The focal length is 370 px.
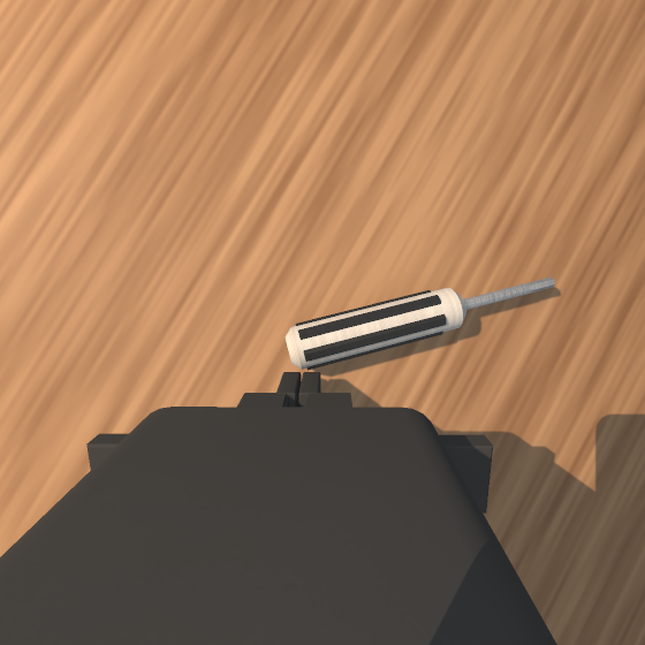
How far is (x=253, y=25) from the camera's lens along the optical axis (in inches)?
5.75

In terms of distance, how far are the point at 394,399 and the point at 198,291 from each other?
8.8 centimetres

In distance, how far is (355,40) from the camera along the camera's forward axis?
15.0 cm

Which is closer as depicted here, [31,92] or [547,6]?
[31,92]

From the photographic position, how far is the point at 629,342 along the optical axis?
161 mm

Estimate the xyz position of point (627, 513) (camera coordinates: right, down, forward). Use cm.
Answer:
(13.1, 8.2, 16.0)

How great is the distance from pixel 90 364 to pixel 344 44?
0.159m

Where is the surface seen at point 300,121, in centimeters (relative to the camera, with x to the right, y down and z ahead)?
(-0.9, -7.9, 14.8)

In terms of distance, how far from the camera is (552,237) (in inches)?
6.22

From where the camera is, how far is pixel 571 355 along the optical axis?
15.8 centimetres

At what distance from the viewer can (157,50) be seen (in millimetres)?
142

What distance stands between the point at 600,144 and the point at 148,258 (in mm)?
194

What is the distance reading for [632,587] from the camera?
0.526 ft

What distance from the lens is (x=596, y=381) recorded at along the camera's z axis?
15.9 centimetres

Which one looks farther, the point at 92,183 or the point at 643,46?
the point at 643,46

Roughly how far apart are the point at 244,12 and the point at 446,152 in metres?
0.096

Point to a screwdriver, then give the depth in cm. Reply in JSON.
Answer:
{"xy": [388, 324], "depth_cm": 13.3}
